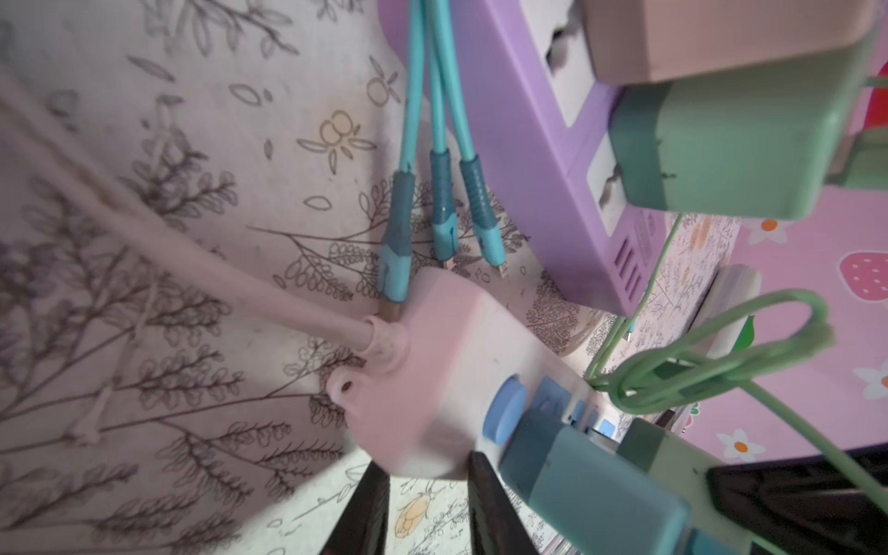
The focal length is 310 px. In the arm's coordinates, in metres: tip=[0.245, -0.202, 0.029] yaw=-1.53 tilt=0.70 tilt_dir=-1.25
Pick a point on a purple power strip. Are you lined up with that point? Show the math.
Purple power strip: pixel (534, 153)
Going straight down, the gripper lands at: (428, 471)
Gap right in the picture ≈ 0.034 m
Gap up in the picture ≈ 0.086 m
Picture right, in the arm's axes = (cos(yaw), sin(yaw)) = (cos(-1.53), sin(-1.53)) = (0.041, -0.999)
Picture up, in the arm's axes = (-sin(yaw), cos(yaw)) = (0.999, 0.041)
Move = gap right · picture right + gap up · picture up = 0.034 · (0.041, -0.999) + 0.086 · (0.999, 0.041) = (0.087, -0.030) m
Target = tip + move = (0.245, -0.202) + (0.087, -0.030) = (0.332, -0.232) m
Length of the move = √(0.087² + (-0.030)²) = 0.092 m
Lined up (within 0.02 m)? 0.092 ≥ 0.02, so no
